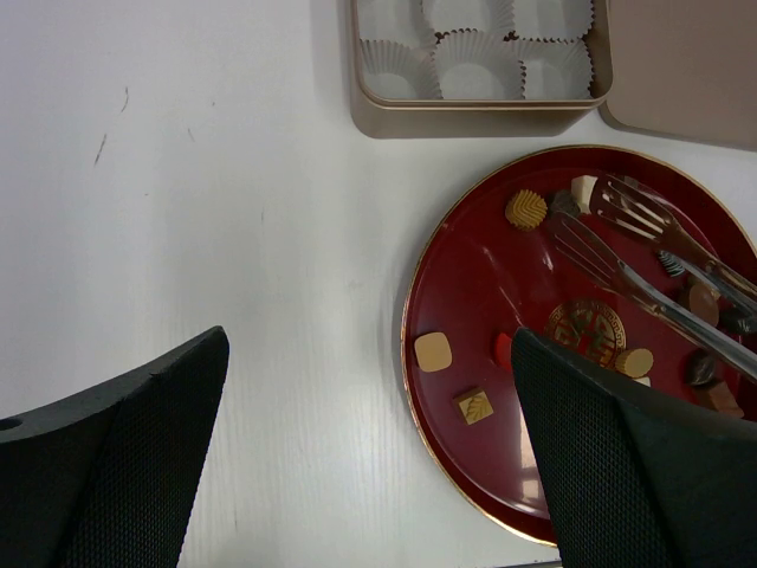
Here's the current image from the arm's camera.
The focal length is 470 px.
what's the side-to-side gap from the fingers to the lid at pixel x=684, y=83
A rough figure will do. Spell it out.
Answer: right: twenty-seven centimetres
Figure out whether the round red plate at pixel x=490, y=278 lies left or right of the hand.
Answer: right
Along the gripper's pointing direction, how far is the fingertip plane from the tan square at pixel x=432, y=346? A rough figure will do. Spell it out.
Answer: ten centimetres
